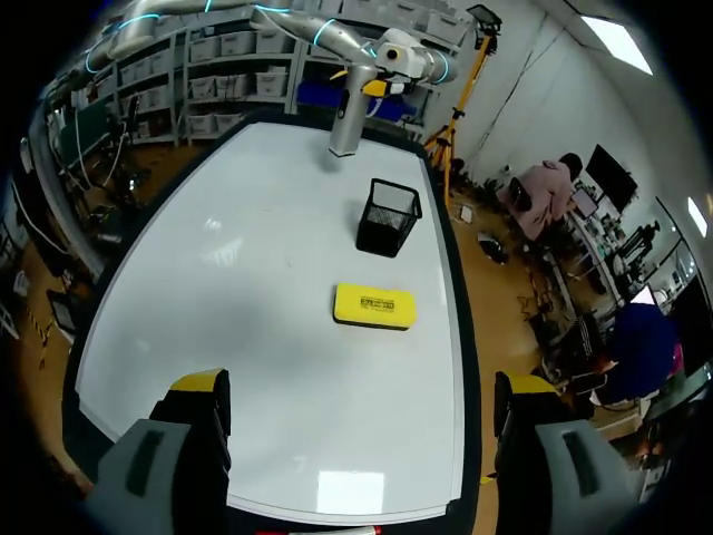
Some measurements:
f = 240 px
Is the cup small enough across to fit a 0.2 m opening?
yep

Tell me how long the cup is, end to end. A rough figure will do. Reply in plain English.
Roughly 0.12 m at its longest.

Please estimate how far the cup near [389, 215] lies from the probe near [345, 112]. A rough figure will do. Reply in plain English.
About 0.21 m apart.

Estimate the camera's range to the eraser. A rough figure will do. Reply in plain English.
Maybe 0.30 m.

